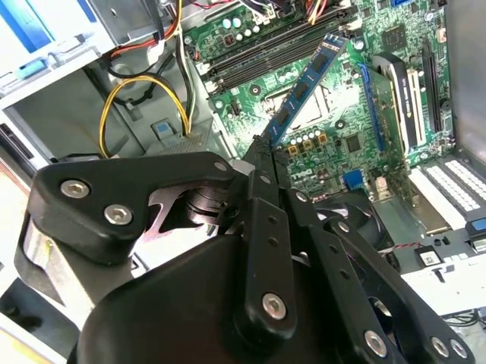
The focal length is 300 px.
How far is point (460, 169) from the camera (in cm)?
33.6
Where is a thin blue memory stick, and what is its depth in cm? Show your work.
Position in the image: (332, 45)
Endpoints: (267, 138), (338, 36)
Span in the image = √((338 - 267)² + (138 - 36)²) = 124 px
Physical span ≈ 6.6 cm
Depth = focal length · physical span / span in the image = 300 · 6.6 / 124 = 16.0 cm
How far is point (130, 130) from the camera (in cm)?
37.0
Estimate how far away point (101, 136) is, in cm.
28.9
